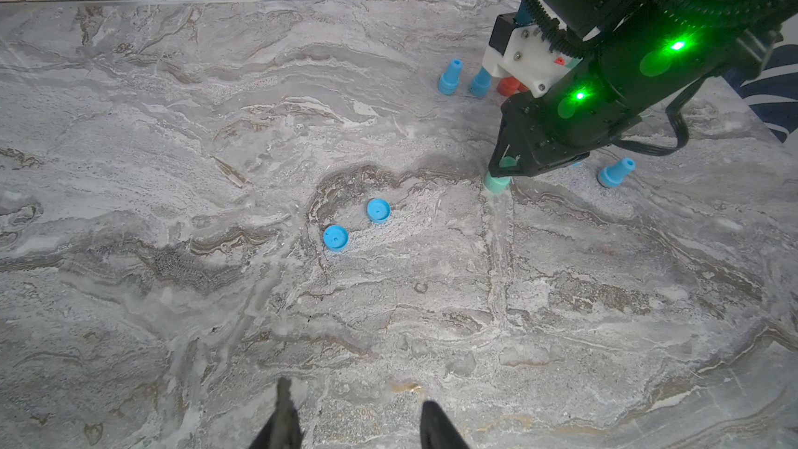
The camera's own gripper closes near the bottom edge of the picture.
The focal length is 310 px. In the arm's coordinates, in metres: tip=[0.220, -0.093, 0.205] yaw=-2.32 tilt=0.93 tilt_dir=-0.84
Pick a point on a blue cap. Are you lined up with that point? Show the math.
Blue cap: at (378, 211)
Spot straight below the gripper: (331, 412)
Offset right in the picture ≈ 0.044 m
Offset up in the picture ≈ 0.189 m
Picture right, in the arm's axes = (cos(yaw), sin(yaw)) = (cos(-2.32), sin(-2.32)) = (-0.681, -0.732)
Picture up, in the arm's axes = (-sin(yaw), cos(yaw)) = (0.732, -0.681)
Move = offset right × picture right + offset up × picture up = 0.044 × (-0.681, -0.732) + 0.189 × (0.732, -0.681) = (0.108, -0.161) m
Goal = tip + move = (0.220, -0.093) + (0.108, -0.161) = (0.328, -0.254) m
Length of the move = √(0.108² + (-0.161)²) = 0.194 m
Lined up (within 0.02 m)? 0.194 ≥ 0.02, so no
